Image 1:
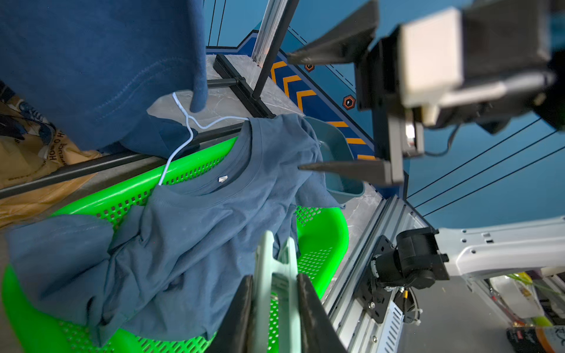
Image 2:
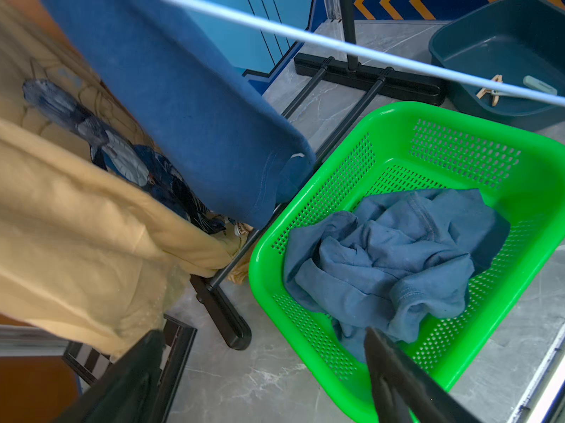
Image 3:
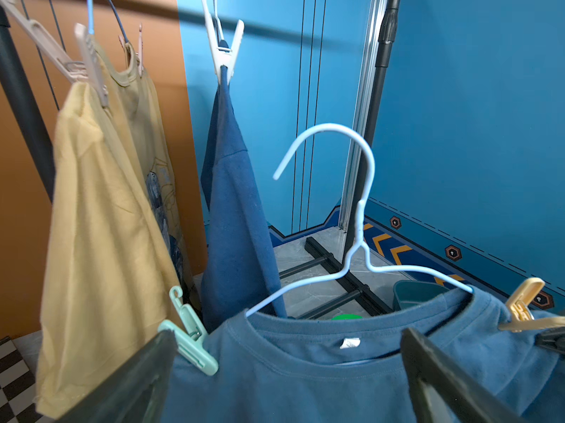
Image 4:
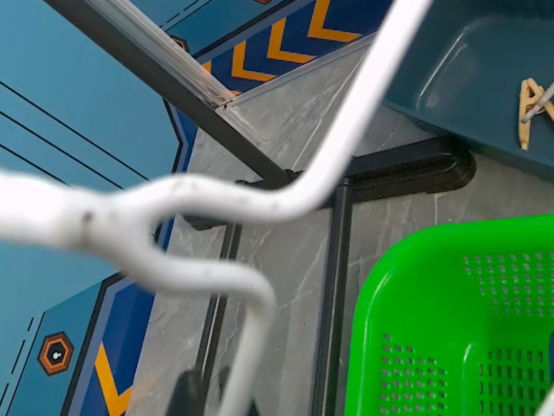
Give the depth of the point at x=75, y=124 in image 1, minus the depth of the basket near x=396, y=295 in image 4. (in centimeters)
-25.5 cm
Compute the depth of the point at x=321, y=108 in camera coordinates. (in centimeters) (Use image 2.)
59.2 cm
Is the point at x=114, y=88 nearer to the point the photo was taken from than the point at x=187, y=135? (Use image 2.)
yes
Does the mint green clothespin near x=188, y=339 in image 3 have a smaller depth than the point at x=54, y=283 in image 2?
no
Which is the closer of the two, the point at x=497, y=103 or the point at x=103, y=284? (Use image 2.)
the point at x=103, y=284
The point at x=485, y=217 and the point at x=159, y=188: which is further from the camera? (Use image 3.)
the point at x=485, y=217
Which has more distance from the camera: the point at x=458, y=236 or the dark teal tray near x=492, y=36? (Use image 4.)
the dark teal tray near x=492, y=36
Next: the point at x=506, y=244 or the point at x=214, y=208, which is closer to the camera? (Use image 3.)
the point at x=214, y=208
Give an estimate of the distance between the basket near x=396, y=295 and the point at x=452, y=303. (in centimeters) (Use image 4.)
4.6 cm
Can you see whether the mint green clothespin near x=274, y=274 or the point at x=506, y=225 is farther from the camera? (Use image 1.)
the point at x=506, y=225
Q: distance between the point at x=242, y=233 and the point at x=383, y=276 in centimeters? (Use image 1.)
32.6 cm
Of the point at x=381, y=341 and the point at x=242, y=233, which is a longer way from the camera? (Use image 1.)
the point at x=381, y=341
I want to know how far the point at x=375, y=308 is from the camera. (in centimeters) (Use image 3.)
61.9 cm
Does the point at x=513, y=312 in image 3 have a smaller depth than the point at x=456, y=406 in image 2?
no
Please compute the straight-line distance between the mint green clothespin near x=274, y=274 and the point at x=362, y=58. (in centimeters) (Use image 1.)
21.1 cm
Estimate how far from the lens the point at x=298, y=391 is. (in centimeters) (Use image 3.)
21.9 cm
